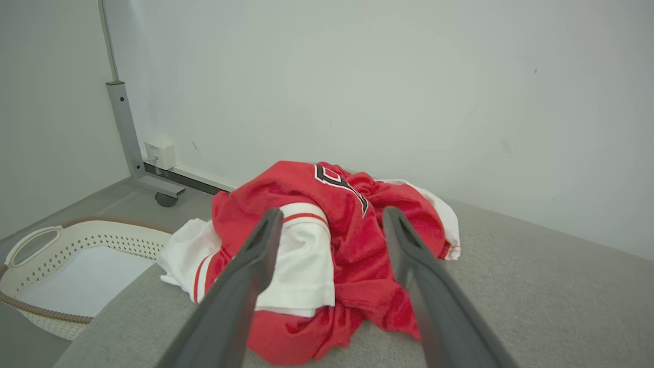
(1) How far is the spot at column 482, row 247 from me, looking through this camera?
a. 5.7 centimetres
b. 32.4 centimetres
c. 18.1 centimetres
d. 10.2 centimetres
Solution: b. 32.4 centimetres
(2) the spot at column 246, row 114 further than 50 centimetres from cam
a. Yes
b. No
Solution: a. Yes
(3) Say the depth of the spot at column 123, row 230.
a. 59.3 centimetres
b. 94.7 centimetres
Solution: a. 59.3 centimetres
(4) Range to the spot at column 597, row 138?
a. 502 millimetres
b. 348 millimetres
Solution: a. 502 millimetres
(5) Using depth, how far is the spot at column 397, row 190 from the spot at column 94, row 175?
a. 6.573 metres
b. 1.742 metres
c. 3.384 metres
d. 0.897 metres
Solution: d. 0.897 metres
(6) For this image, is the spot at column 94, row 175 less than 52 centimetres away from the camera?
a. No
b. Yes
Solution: a. No
